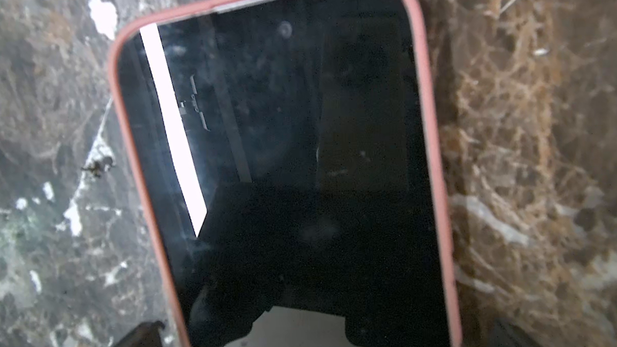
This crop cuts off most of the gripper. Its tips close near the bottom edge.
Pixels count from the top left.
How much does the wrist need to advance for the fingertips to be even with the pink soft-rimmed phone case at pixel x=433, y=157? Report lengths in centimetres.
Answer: 0.7
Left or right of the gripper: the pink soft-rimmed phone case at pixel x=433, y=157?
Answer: right
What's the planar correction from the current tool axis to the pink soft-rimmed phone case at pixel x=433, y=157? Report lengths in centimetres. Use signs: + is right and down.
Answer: [2.6, -5.0]
